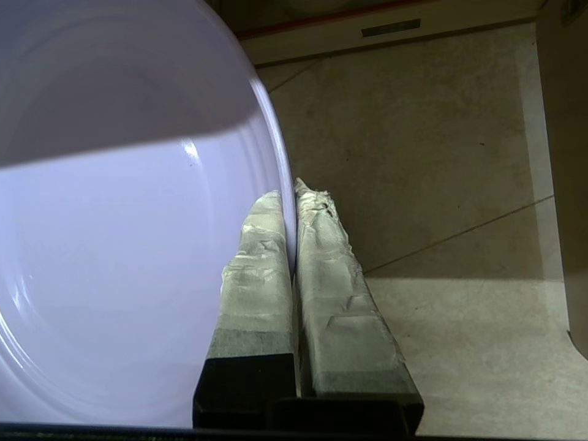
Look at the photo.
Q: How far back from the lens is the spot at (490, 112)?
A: 60 cm.
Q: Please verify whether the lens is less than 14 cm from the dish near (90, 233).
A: No.
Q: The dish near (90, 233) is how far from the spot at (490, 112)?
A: 58 cm.
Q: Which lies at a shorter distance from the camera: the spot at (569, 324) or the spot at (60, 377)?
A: The spot at (60, 377).
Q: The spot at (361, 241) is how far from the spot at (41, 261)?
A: 53 cm.
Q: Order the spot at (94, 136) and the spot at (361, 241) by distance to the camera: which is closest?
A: The spot at (94, 136).
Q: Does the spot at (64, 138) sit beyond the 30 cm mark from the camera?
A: No.
